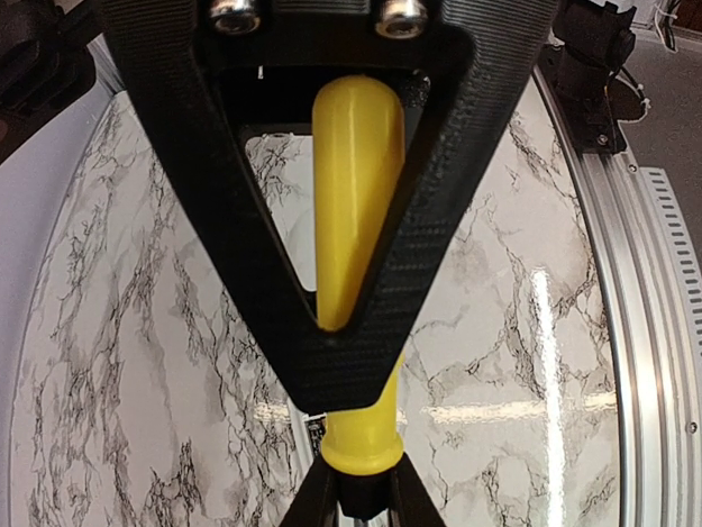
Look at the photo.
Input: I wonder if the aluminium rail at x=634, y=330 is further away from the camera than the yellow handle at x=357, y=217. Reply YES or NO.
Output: YES
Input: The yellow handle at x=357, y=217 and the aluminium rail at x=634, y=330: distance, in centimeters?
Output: 33.5 cm
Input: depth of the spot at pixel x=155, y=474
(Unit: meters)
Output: 0.297 m
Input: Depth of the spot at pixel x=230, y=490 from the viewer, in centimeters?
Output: 28.2 cm
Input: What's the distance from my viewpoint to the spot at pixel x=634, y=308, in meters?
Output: 0.279 m
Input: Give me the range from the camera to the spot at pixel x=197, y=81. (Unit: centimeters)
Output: 4.1 cm
